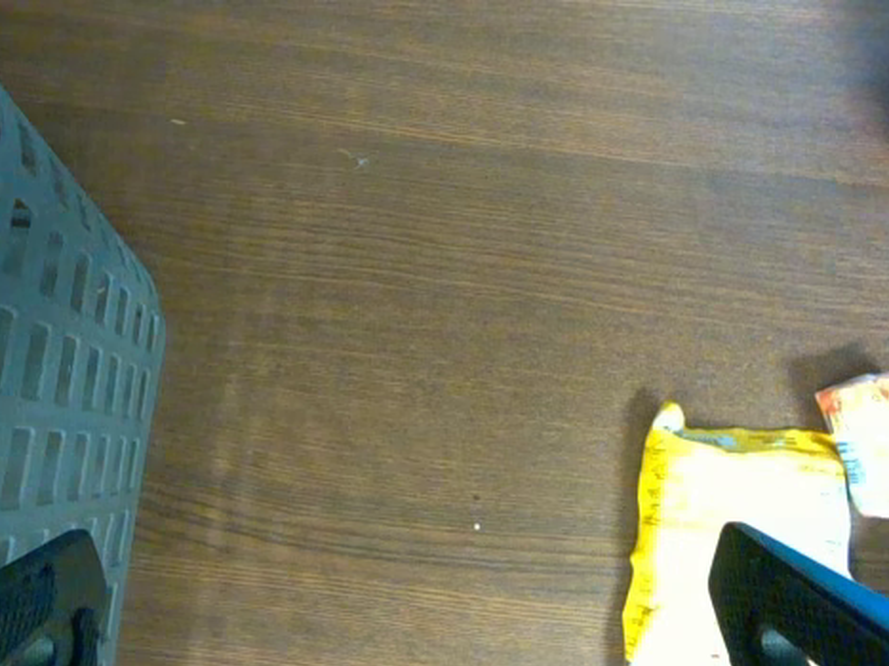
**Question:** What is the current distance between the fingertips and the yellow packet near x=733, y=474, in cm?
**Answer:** 31.1

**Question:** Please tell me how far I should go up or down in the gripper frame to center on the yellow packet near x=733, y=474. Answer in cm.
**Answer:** down 14.5

